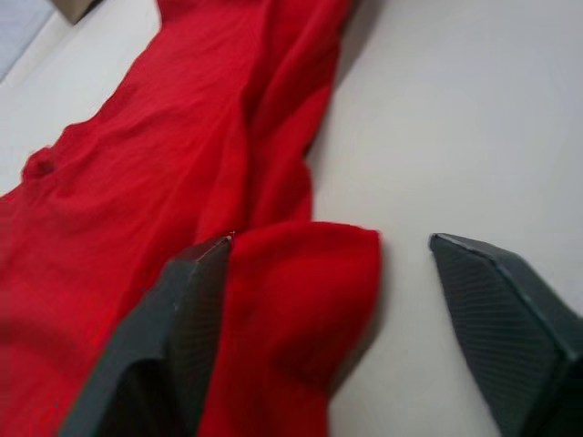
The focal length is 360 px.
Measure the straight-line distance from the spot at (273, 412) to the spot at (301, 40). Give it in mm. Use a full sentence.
In the real scene, the spot at (273, 412) and the spot at (301, 40) are separated by 148 mm, point to point.
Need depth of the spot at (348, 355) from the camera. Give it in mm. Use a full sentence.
The range from the camera to the spot at (348, 355) is 98 mm.
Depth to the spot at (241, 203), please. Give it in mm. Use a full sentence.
The camera sees the spot at (241, 203) at a depth of 135 mm.
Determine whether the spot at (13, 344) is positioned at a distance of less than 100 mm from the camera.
Nope
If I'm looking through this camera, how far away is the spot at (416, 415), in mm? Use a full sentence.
Seen from the camera, the spot at (416, 415) lies at a depth of 86 mm.
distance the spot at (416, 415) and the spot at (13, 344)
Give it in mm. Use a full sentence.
From the spot at (416, 415) to the spot at (13, 344) it is 208 mm.
